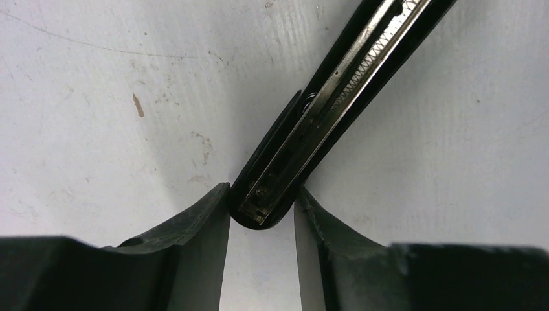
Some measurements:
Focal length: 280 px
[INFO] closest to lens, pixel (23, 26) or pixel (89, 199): pixel (23, 26)
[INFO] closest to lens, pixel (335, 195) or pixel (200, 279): pixel (200, 279)
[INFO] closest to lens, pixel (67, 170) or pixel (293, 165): pixel (293, 165)
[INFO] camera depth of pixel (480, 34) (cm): 10.7
